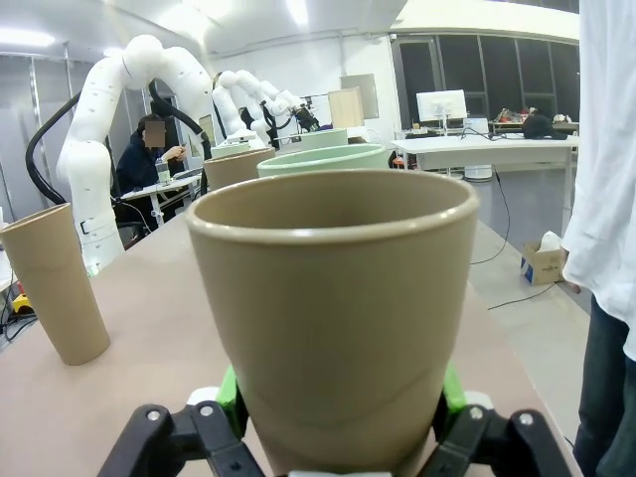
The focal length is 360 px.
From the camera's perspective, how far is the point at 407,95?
561.8cm

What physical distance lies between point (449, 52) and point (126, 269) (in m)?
6.448

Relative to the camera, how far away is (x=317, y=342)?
0.066m

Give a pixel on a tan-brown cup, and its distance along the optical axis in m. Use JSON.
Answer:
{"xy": [333, 308], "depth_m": 0.062}

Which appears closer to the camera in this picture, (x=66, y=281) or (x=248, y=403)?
(x=248, y=403)

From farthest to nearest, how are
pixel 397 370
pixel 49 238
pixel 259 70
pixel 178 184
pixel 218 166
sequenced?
pixel 259 70 > pixel 178 184 > pixel 218 166 > pixel 49 238 > pixel 397 370

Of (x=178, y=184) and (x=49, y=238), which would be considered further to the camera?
(x=178, y=184)

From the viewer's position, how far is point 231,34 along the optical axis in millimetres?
4375

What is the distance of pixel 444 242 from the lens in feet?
0.205

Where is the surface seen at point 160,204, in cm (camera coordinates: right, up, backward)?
(-124.5, 36.5, -260.3)

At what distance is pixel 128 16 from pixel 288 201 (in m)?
4.172

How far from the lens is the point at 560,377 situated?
1.189 m

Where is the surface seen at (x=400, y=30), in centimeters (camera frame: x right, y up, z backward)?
(139.1, 369.3, -505.6)

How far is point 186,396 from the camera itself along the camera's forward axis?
25.7cm

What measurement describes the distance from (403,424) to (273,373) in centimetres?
3.7

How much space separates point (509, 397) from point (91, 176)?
91.4cm

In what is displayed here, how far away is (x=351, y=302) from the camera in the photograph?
0.062m

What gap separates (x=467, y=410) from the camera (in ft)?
0.293
